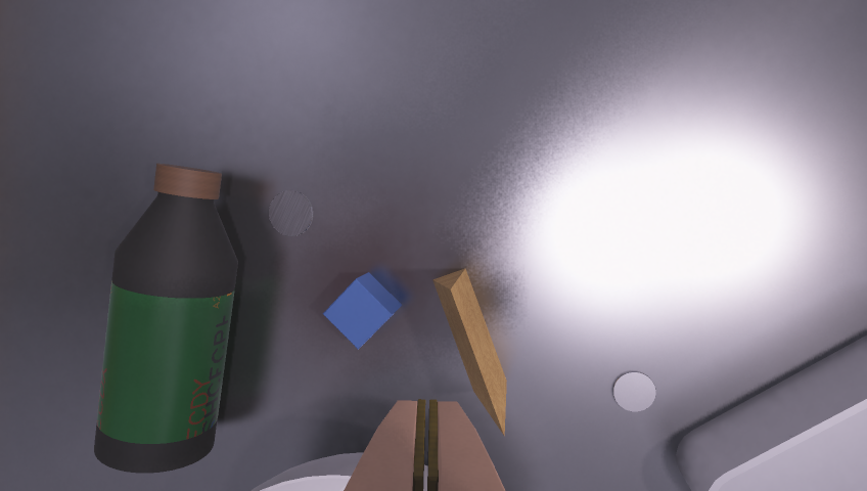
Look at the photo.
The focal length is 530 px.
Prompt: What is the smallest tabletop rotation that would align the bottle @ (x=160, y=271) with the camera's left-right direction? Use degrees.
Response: 80°

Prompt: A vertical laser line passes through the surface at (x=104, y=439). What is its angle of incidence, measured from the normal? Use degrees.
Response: 22°

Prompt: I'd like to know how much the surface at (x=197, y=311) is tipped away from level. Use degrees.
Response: 55°

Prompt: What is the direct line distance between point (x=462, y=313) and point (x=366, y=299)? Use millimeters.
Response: 61 millimeters

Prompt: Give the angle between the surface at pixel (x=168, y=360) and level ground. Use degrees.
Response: 35°

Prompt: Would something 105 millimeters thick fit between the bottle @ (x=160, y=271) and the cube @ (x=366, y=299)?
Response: no

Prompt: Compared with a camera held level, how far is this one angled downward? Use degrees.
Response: 80°

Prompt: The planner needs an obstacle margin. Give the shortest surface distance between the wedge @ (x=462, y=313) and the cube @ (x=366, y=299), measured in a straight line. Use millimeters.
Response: 20 millimeters

